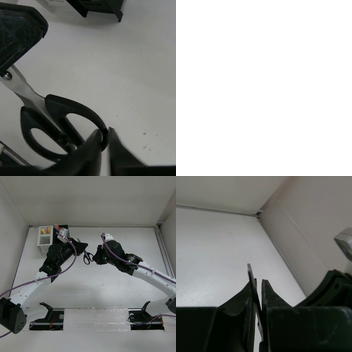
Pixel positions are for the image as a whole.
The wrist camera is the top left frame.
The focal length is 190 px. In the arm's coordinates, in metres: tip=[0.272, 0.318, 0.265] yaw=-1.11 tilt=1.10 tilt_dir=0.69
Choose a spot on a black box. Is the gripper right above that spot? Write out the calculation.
Black box: at (102, 2)
Spot straight below the gripper: (160, 137)
Offset right in the image ≈ -0.089 m
Offset up in the image ≈ 0.273 m
Image right, in the arm's axes = (cos(yaw), sin(yaw)) = (cos(-1.11), sin(-1.11)) = (0.445, -0.896)
Image up, in the arm's axes = (-sin(yaw), cos(yaw)) = (0.896, 0.445)
Move = offset right * image right + offset up * image up = -0.089 * (0.445, -0.896) + 0.273 * (0.896, 0.445) = (0.205, 0.201) m
New position = tip + move = (0.272, 0.318) + (0.205, 0.201) = (0.477, 0.519) m
Length of the move = sqrt(0.205^2 + 0.201^2) = 0.287 m
Lined up (within 0.02 m)? 0.287 >= 0.02, so no
